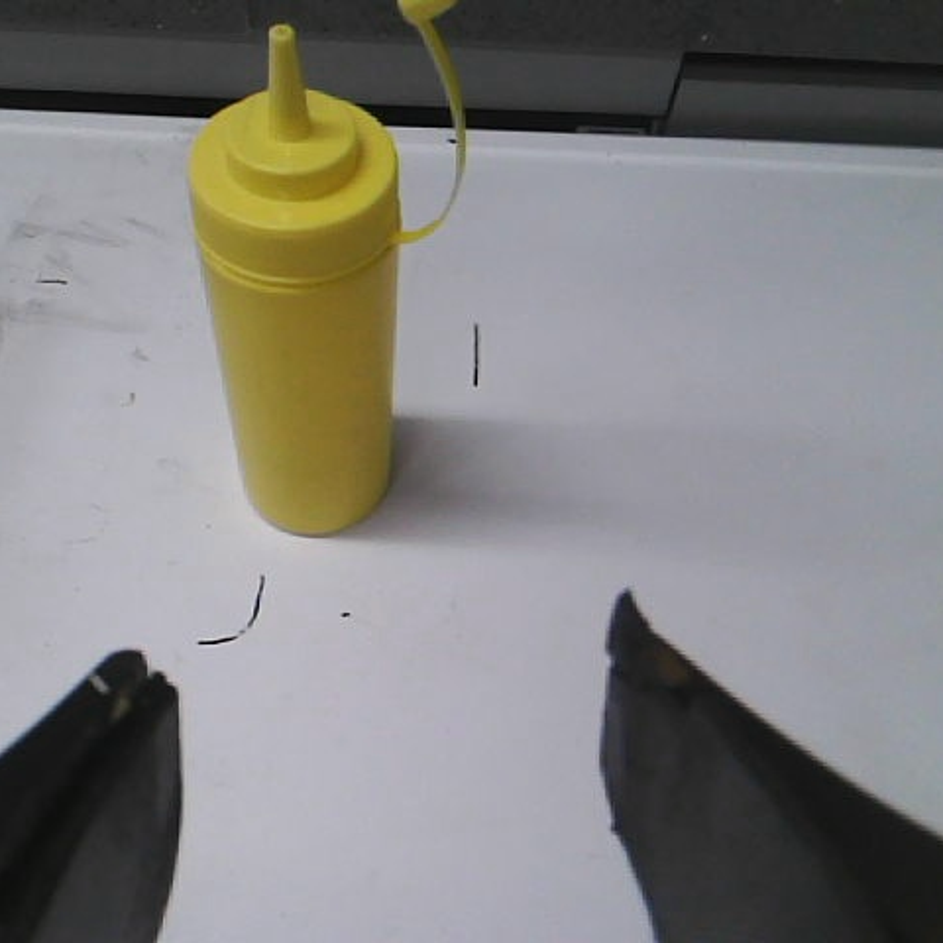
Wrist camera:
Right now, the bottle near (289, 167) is 0.179 metres from the gripper tips.
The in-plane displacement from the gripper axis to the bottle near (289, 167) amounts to 0.025 metres to the left and 0.050 metres up.
